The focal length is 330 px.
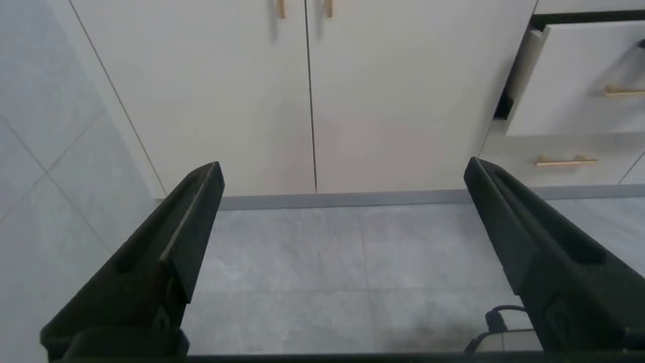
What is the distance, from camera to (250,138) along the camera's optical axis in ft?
2.61

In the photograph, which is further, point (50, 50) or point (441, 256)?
point (441, 256)

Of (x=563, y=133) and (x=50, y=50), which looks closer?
(x=50, y=50)

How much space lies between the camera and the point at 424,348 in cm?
72.7

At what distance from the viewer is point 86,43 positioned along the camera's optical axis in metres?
0.62

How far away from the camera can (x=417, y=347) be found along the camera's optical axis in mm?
729

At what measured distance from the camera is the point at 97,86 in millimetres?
680

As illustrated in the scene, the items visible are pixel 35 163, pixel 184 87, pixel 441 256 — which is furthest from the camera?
pixel 441 256

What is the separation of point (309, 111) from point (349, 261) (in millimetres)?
423

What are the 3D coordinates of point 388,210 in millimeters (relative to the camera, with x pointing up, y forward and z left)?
(-78, 1035, -213)

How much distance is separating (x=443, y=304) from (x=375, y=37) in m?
0.64

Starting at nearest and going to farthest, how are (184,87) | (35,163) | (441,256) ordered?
1. (35,163)
2. (184,87)
3. (441,256)

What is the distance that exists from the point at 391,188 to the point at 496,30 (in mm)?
456

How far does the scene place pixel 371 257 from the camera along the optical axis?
2.979 feet

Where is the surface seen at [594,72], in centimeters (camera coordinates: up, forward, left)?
(24.5, 69.0, -58.9)

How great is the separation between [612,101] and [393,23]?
0.56 metres

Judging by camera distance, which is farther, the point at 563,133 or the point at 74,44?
the point at 563,133

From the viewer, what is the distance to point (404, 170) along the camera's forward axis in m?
0.89

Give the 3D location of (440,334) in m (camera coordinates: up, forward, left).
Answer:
(-0.346, 0.752, -0.279)

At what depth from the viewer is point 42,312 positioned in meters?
0.53

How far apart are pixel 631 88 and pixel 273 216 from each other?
961mm

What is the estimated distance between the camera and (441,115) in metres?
0.76

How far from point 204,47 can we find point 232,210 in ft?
1.80
